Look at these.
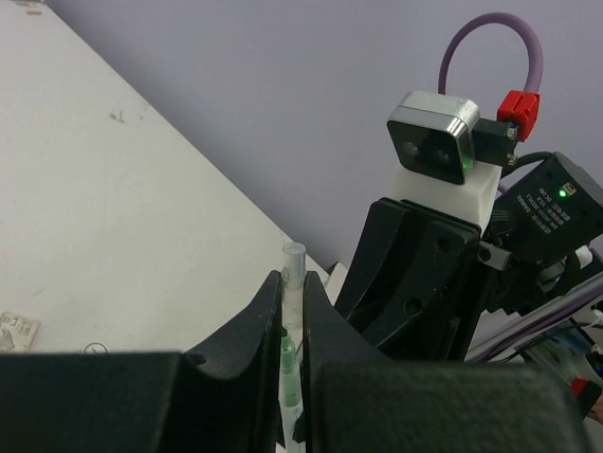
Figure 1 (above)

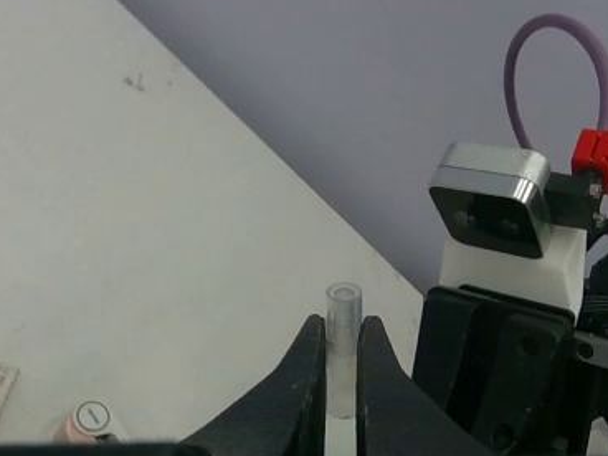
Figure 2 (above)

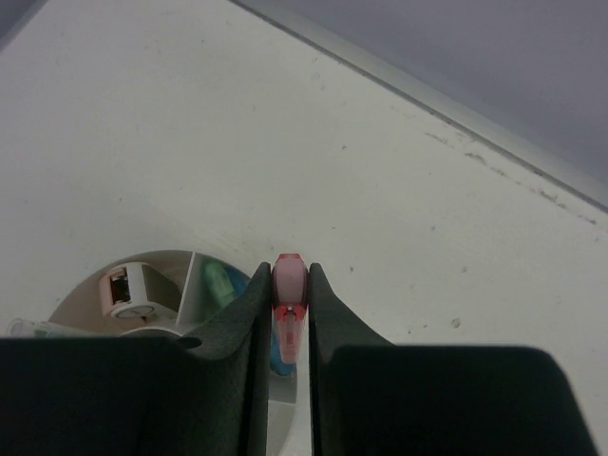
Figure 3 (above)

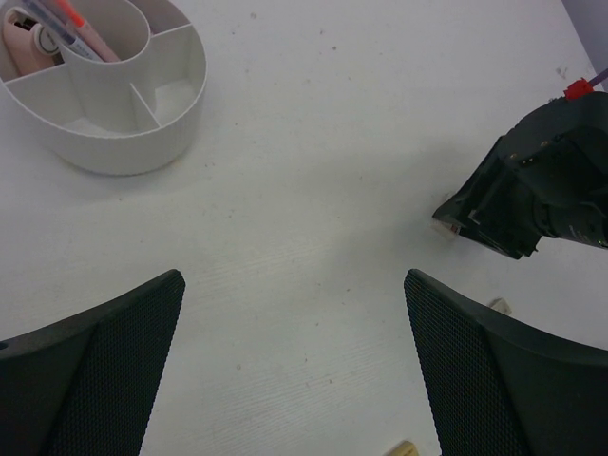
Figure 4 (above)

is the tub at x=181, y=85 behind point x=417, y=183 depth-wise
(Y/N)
N.

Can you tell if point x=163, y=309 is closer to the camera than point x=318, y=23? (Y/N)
Y.

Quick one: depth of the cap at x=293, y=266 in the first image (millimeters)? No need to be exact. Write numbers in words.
One hundred thirty-nine millimetres.

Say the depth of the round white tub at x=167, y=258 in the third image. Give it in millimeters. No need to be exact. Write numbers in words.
Two hundred seventeen millimetres.

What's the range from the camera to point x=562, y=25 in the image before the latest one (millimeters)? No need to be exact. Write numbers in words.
Two hundred fifty-two millimetres.

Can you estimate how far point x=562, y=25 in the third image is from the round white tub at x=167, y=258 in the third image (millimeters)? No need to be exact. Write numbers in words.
Three hundred five millimetres.

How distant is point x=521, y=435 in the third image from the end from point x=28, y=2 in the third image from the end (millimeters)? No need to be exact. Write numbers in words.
Six hundred ninety-eight millimetres.

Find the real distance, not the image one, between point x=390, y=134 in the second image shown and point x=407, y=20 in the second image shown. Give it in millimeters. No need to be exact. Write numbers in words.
One hundred thirty millimetres.

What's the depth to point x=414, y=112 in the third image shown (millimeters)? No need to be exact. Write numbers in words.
Three hundred forty-eight millimetres.

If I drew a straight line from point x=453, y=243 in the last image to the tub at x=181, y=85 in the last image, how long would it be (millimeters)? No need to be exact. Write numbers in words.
Three hundred fifty-eight millimetres.

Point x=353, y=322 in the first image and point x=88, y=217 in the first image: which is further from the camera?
Point x=88, y=217 in the first image.

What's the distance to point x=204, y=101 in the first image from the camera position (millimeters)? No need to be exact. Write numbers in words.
Seven hundred fifty-six millimetres.

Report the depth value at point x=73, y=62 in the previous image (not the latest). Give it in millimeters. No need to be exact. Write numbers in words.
Three hundred thirty-seven millimetres.

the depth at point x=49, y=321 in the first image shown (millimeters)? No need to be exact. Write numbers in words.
Three hundred ninety-nine millimetres.

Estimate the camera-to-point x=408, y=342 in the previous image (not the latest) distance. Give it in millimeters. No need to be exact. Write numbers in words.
Three hundred four millimetres.

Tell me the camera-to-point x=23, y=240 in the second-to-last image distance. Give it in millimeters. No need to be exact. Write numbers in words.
Three hundred one millimetres.

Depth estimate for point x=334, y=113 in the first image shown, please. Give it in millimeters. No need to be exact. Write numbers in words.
Six hundred ninety-six millimetres.

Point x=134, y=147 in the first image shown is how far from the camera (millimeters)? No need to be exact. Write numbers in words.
Six hundred forty-two millimetres.

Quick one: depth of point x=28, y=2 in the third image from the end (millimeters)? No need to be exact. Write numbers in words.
Seven hundred twenty-three millimetres.

